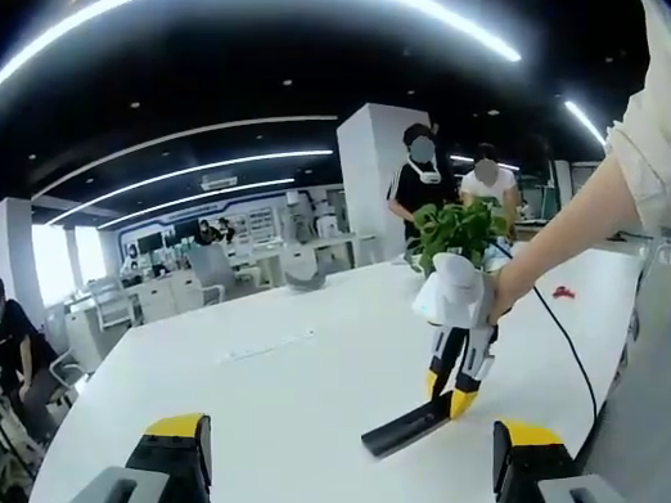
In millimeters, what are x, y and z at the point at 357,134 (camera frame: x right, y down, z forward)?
(260, -1491, 3215)

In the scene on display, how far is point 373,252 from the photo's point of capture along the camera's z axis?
10.853ft

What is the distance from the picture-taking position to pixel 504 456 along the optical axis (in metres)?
0.06

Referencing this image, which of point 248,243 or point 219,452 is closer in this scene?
point 219,452

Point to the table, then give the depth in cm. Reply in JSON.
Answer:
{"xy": [277, 381], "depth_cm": 44.5}

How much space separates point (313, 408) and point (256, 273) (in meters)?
2.41

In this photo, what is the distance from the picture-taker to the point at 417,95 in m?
2.97

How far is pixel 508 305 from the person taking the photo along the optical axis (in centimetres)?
25.1

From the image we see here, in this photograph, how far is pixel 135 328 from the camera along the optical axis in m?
0.92

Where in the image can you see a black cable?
(582, 368)

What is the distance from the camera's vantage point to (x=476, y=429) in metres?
0.25

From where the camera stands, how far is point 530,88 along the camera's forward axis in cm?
228.3

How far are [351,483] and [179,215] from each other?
5.29 metres

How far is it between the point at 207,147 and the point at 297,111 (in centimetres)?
153.4

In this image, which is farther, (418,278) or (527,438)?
(418,278)

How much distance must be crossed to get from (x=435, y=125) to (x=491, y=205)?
3190mm

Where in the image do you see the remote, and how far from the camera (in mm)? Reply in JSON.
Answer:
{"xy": [406, 427], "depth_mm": 270}

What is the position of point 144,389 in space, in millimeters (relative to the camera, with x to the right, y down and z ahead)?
(-441, 287, 442)

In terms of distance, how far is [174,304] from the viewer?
2.30m

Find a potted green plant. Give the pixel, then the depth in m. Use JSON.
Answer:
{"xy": [459, 227], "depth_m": 0.731}

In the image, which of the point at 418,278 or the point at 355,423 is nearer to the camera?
the point at 355,423
